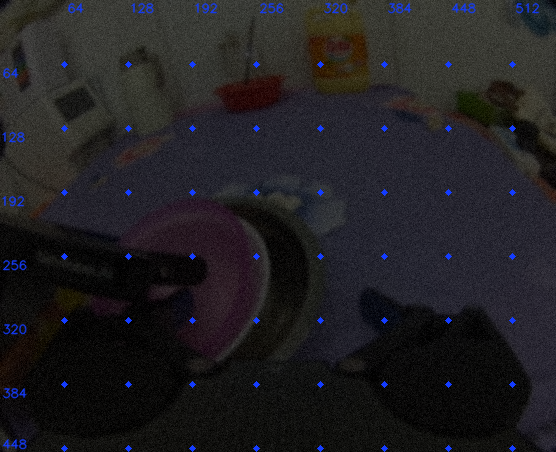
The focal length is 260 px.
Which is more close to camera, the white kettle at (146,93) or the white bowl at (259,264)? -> the white bowl
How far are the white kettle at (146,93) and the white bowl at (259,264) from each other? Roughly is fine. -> 69 cm
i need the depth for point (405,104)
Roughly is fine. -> 44 cm
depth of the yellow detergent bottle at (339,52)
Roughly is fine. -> 51 cm
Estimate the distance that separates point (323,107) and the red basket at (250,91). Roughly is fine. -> 17 cm
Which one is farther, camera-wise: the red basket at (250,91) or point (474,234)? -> the red basket at (250,91)
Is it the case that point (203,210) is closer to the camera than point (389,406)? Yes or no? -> no
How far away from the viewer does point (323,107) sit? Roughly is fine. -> 49 cm
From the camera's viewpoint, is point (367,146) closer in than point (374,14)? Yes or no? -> yes
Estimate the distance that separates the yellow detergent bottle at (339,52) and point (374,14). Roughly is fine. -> 21 cm
